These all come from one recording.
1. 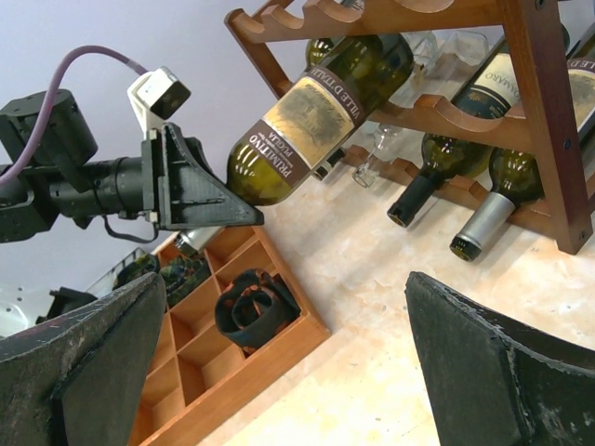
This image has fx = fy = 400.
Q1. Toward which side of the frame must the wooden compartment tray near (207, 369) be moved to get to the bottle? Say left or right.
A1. Right.

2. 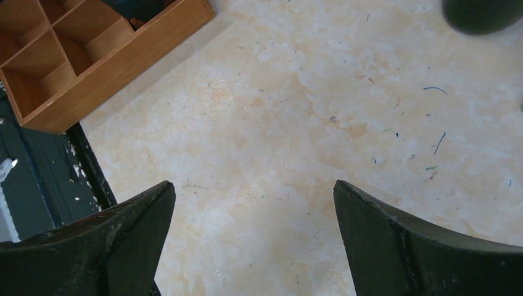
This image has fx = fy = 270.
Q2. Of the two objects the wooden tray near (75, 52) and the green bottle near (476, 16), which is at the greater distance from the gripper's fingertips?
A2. The wooden tray.

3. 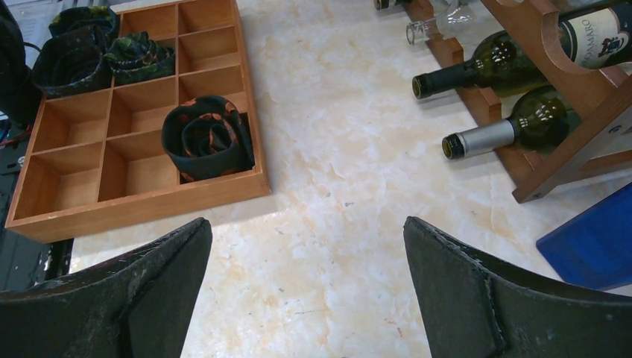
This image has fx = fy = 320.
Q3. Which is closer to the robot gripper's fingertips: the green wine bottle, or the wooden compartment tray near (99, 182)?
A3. The wooden compartment tray.

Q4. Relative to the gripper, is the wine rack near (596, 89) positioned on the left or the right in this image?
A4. Right.

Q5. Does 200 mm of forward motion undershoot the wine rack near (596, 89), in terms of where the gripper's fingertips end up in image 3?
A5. No.

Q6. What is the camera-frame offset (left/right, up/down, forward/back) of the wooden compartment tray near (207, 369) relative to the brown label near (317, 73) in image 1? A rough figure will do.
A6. Left by 134 mm, down by 325 mm, forward by 146 mm.

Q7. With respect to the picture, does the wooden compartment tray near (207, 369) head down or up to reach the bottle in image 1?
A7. Up.

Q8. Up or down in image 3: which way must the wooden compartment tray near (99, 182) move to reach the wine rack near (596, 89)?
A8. Up.

